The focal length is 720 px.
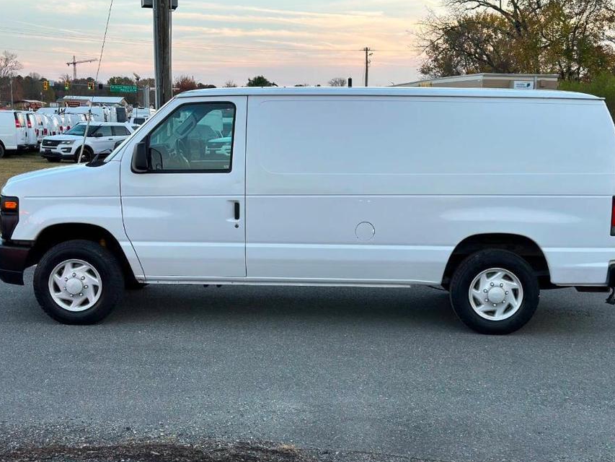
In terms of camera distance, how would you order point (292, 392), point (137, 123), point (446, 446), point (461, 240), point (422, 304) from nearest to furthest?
point (446, 446) < point (292, 392) < point (461, 240) < point (422, 304) < point (137, 123)

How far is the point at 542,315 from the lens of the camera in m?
6.96

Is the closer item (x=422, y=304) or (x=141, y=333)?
(x=141, y=333)

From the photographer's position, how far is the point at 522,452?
3932mm

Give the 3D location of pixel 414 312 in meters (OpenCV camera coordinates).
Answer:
(1.05, 0.79, 7.04)

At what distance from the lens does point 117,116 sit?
132 feet

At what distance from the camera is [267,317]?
6.77 m

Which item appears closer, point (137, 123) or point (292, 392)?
point (292, 392)

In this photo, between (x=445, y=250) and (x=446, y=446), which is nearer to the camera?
(x=446, y=446)

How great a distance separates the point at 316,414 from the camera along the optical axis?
443 cm

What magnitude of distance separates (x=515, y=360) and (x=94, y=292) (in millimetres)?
3592

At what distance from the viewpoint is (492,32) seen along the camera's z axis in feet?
141

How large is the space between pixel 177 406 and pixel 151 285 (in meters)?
3.71

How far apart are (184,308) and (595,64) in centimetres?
3920

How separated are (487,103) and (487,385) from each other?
2349 millimetres

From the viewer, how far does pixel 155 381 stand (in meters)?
4.99

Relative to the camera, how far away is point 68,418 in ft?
14.2

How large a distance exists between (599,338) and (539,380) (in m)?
1.38

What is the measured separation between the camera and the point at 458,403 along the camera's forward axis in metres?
4.64

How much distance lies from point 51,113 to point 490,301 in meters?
41.6

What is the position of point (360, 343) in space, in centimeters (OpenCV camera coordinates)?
(43, 93, 594)

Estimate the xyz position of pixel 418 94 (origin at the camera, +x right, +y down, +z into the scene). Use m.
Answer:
(0.92, -1.13, 5.97)

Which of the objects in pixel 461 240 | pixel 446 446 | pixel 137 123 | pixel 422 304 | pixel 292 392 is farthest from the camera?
pixel 137 123
